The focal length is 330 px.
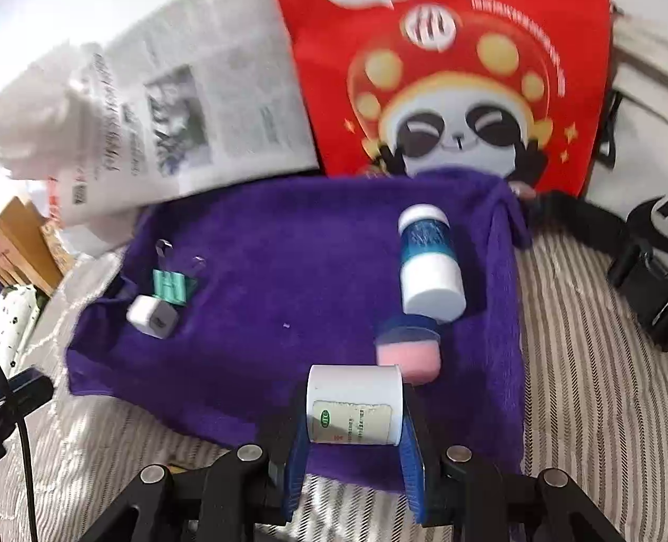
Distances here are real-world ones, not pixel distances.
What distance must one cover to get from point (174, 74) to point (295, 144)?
138mm

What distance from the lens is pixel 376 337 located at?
6.81 inches

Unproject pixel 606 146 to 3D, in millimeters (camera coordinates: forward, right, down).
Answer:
(171, 206, -106)

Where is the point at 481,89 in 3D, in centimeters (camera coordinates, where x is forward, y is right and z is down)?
(18.2, 9.8, -13.0)

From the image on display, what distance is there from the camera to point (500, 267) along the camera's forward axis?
0.170 m

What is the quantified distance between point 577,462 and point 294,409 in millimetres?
152

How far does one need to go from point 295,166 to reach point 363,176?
62 millimetres

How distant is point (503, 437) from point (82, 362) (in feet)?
0.945

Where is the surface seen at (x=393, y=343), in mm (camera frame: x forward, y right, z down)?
(165, 31, 38)

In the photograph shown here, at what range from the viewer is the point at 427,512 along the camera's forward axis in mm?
54

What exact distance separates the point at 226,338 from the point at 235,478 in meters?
0.167

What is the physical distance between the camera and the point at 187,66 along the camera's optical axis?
0.734ft

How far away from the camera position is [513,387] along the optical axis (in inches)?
4.74

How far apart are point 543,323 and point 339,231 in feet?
0.560

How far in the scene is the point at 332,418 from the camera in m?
0.094

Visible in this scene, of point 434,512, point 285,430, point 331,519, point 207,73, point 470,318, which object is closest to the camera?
point 434,512

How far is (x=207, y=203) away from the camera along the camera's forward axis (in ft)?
1.011

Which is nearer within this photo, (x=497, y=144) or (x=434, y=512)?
(x=434, y=512)

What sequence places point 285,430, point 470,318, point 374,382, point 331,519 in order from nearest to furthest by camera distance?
point 285,430 < point 374,382 < point 331,519 < point 470,318

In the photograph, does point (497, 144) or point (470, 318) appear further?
point (497, 144)

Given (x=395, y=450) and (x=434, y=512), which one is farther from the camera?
(x=395, y=450)

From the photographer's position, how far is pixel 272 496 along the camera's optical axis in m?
0.058

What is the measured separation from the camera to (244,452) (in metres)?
0.069
